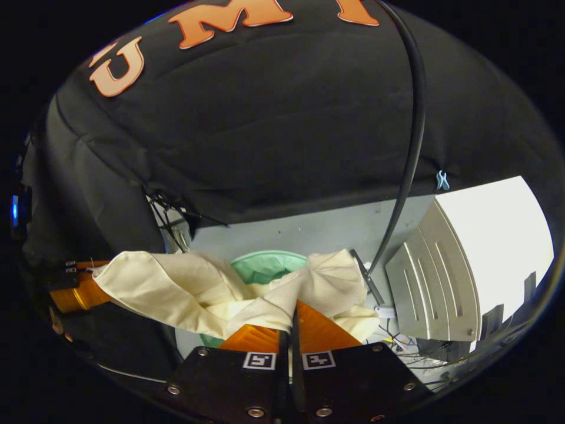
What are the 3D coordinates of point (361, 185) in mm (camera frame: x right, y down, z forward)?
(461, -179, 1021)

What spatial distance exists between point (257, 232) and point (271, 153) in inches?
25.13

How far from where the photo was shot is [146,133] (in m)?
0.644

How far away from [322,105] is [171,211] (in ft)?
3.735

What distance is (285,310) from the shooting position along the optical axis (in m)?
0.122

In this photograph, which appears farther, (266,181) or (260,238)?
(260,238)

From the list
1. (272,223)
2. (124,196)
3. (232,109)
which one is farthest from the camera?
(272,223)

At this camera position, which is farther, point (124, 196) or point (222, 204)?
point (222, 204)

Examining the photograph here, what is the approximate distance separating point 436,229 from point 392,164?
600mm

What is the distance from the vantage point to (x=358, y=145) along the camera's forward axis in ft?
2.539

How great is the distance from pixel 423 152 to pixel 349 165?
1.555ft

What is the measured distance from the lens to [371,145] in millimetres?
772

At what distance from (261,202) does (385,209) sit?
0.823 m

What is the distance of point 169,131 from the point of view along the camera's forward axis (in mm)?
657

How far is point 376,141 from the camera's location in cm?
75.0

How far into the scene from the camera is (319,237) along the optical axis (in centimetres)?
114.2

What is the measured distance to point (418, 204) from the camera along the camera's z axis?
106.9cm

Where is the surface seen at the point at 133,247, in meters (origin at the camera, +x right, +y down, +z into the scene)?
(-0.877, 0.226, 0.831)

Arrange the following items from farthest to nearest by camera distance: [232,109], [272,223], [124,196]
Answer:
1. [272,223]
2. [124,196]
3. [232,109]

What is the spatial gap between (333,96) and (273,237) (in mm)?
969

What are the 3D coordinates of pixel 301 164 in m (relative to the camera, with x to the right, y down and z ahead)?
(0.089, -0.264, 0.881)

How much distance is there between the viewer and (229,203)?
114.9 centimetres

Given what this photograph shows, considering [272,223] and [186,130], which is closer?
[186,130]
